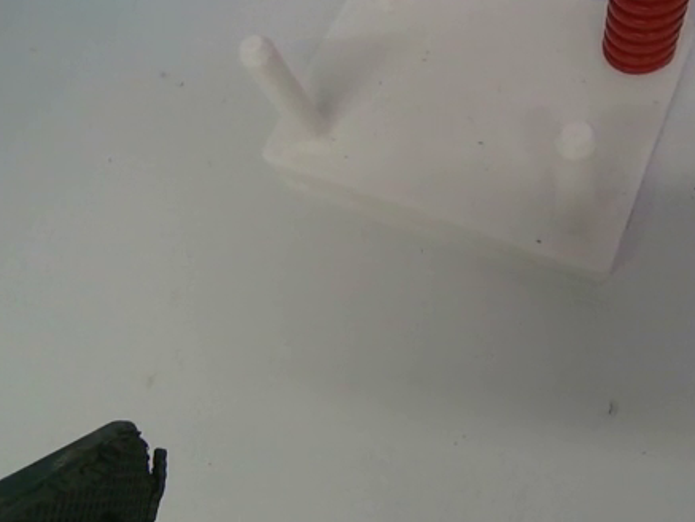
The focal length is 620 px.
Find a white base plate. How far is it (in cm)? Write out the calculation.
Pixel: (447, 91)
Edge pixels: (315, 57), (649, 156)
Size in pixels = sqrt((649 - 315)**2 + (156 - 57)**2) = 348 px
Actual size ~ 16.5 cm
Depth = focal length * actual size / size in pixels = 620 * 16.5 / 348 = 29.4 cm
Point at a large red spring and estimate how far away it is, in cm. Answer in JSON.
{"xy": [646, 11], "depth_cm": 23.4}
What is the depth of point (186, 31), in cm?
33.7
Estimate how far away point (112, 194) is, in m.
0.306
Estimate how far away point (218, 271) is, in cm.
28.0
